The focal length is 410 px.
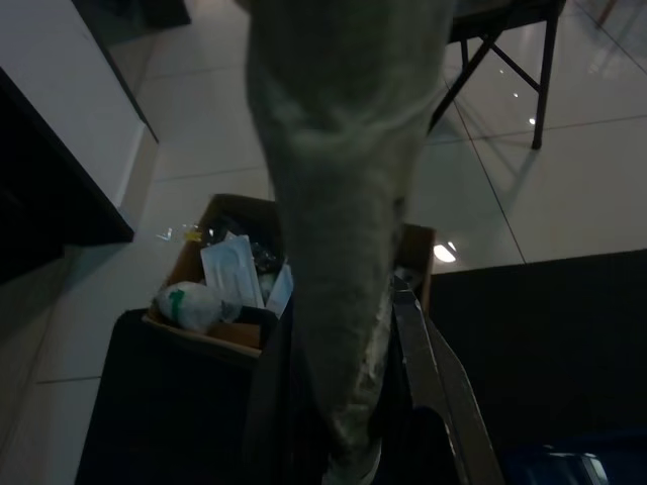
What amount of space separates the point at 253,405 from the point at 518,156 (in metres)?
1.068

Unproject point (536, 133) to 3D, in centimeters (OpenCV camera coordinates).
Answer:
(51.0, -25.9, 92.8)

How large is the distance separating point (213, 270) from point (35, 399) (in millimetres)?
452

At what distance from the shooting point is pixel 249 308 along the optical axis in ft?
2.102

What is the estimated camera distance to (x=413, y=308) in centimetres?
8.0

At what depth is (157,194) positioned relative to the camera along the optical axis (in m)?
1.017

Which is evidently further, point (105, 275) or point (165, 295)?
point (105, 275)

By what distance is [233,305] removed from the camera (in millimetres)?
645

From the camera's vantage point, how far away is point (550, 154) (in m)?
0.972

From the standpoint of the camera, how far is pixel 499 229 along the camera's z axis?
2.844ft

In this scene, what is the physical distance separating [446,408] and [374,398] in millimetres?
12

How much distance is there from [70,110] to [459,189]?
857 mm

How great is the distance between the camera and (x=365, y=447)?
70mm

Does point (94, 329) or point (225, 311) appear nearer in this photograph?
point (225, 311)

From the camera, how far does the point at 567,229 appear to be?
0.851 m

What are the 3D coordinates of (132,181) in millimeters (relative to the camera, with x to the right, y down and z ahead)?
(-458, -151, 968)

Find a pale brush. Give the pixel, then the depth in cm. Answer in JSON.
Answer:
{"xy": [344, 202], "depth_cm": 5.6}

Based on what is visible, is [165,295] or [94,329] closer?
[165,295]
